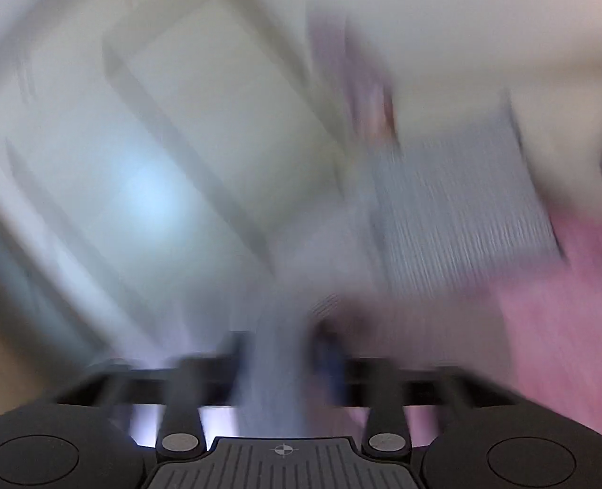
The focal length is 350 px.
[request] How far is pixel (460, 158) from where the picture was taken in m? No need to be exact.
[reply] 0.7
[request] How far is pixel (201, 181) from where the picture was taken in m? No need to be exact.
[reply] 2.0
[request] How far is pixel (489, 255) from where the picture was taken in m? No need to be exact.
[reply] 0.6
